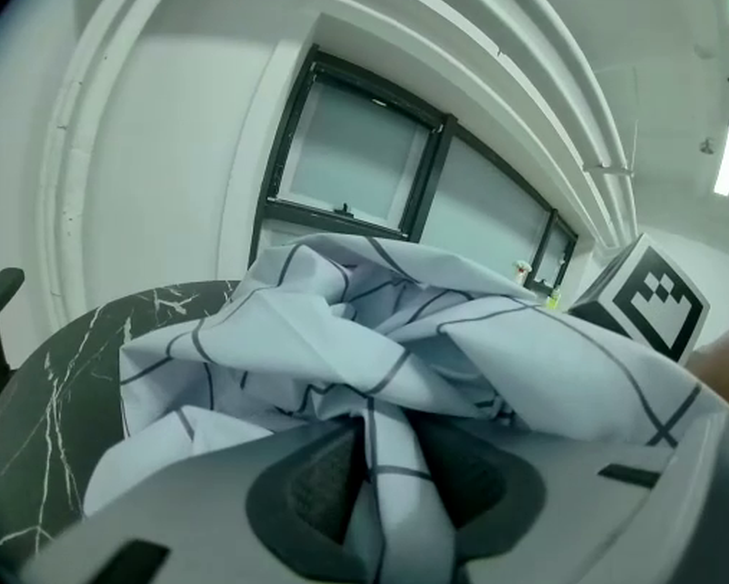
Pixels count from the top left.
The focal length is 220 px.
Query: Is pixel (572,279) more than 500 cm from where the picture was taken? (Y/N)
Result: N
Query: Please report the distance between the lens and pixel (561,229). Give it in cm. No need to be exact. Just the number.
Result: 196
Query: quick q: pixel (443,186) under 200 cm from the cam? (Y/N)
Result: Y
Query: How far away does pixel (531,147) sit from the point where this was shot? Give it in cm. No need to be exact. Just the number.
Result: 106
